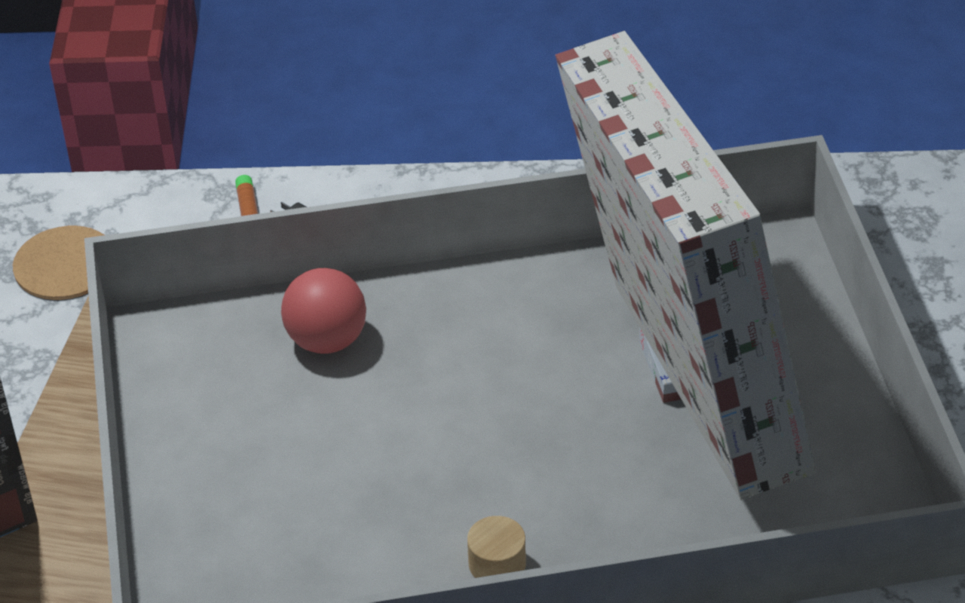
Question: Depth estimate for the coaster at pixel (54, 263), please. I need it in m. Return JSON.
Answer: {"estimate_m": 1.8}

Question: Tell me which of the ball at pixel (323, 310) and the box at pixel (689, 263) is more distant from the lens. Return JSON.
Answer: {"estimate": "ball"}

Question: How far away from the viewer does the cylinder at pixel (496, 546) sit? I need it in m. Return JSON.
Answer: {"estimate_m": 1.6}

Question: From the camera's point of view, is pixel (309, 549) or pixel (868, 144) farther away? Return JSON.
Answer: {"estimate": "pixel (868, 144)"}

